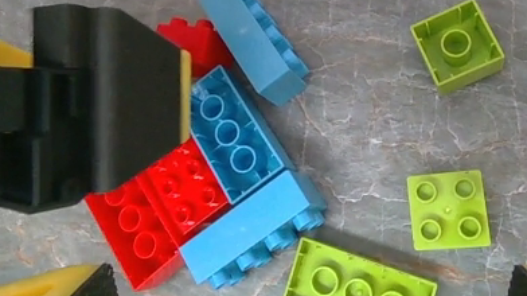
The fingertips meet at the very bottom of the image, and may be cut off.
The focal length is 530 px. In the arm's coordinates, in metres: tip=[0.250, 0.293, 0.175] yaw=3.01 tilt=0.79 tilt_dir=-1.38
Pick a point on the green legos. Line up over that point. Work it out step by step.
Green legos: pixel (449, 210)
Where the gripper would land: (419, 261)
Gap right in the picture ≈ 0.016 m
Gap up in the picture ≈ 0.021 m
Picture right, in the arm's axes = (cos(yaw), sin(yaw)) = (cos(3.01), sin(3.01)) = (-0.991, 0.131)
Picture up, in the arm's axes = (-sin(yaw), cos(yaw)) = (-0.131, -0.991)
Move = gap right · picture right + gap up · picture up = 0.016 · (-0.991, 0.131) + 0.021 · (-0.131, -0.991) = (-0.019, -0.019) m
Target = tip + move = (0.250, 0.293) + (-0.019, -0.019) = (0.231, 0.274) m
Length of the move = √((-0.019)² + (-0.019)²) = 0.027 m
Lined up before the move (within 0.02 m)? 0.027 ≥ 0.02, so no
